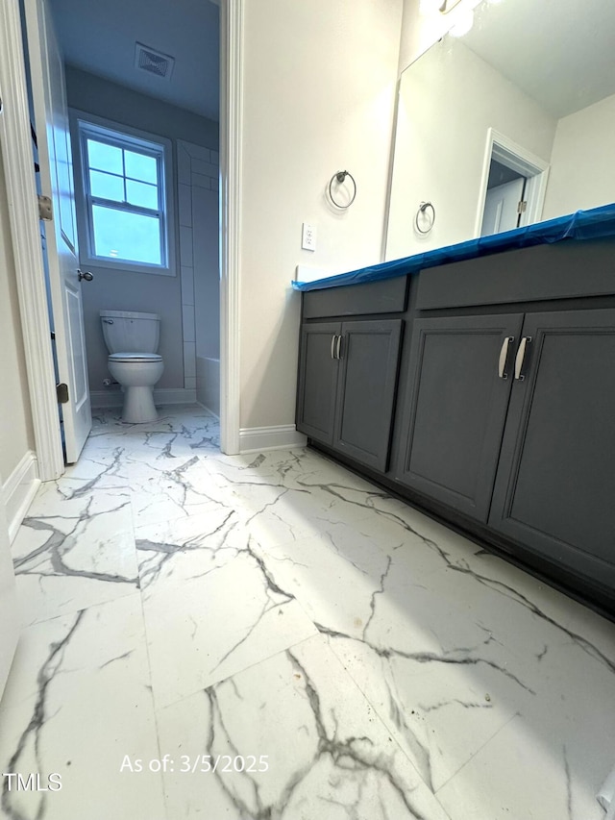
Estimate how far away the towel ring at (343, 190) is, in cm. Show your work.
Opposite edges: (342, 170), (342, 211)
Actual size: about 20.1 cm
Apparent size = 211 - 170 = 41 px
Focal length: about 330 px
Depth = focal length * actual size / apparent size = 330 * 20.1 / 41 = 161.8 cm
